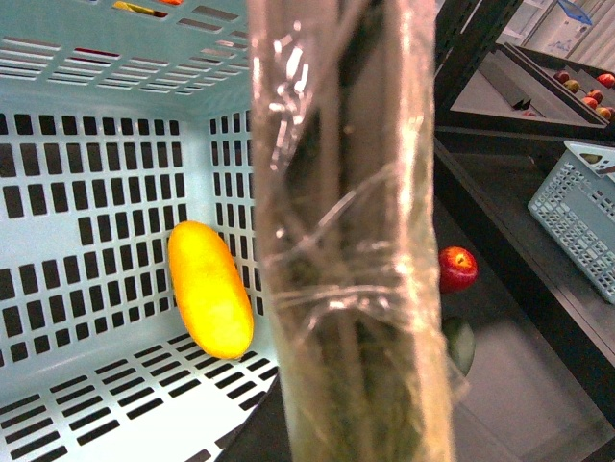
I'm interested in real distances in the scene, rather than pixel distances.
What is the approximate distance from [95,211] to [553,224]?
1.01m

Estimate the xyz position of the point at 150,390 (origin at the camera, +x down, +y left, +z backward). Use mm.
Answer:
(111, 113, -276)

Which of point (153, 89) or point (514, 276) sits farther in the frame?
point (514, 276)

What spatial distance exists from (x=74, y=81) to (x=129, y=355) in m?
0.21

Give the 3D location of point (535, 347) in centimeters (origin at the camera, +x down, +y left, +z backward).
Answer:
(20.9, -42.7, -71.0)

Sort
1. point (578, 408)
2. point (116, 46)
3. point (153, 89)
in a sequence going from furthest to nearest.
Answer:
point (578, 408)
point (153, 89)
point (116, 46)

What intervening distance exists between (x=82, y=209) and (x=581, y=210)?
1.01 meters

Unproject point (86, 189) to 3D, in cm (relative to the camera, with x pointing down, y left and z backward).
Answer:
(-3.6, 16.8, -28.9)

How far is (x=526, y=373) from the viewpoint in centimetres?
66.3

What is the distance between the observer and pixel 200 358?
0.999 feet

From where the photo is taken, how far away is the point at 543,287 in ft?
2.42

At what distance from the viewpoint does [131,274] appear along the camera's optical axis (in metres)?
0.32

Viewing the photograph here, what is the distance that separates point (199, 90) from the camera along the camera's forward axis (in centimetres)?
28.3

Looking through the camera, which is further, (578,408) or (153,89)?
(578,408)

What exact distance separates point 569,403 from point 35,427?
755mm

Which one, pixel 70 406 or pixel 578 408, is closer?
pixel 70 406

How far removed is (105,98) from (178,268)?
5.47 inches

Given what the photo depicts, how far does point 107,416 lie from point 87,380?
46 millimetres

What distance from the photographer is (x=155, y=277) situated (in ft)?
1.11

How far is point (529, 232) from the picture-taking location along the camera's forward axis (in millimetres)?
928

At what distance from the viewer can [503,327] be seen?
0.72m

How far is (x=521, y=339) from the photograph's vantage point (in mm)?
715

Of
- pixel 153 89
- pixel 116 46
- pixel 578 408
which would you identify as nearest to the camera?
pixel 116 46
